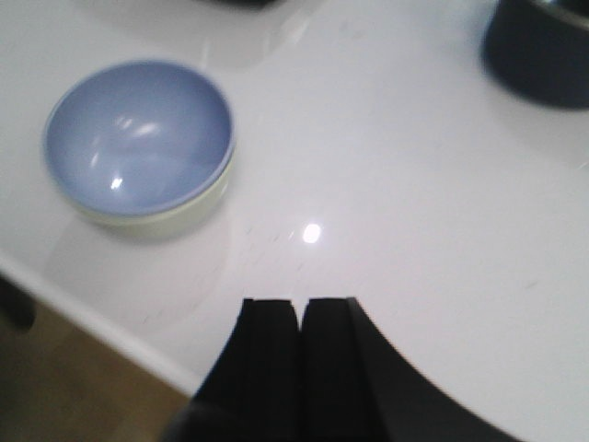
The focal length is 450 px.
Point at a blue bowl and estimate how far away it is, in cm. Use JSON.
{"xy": [140, 135], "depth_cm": 39.5}
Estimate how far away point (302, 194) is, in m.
0.404
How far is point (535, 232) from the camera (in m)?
0.382
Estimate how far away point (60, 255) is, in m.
0.362
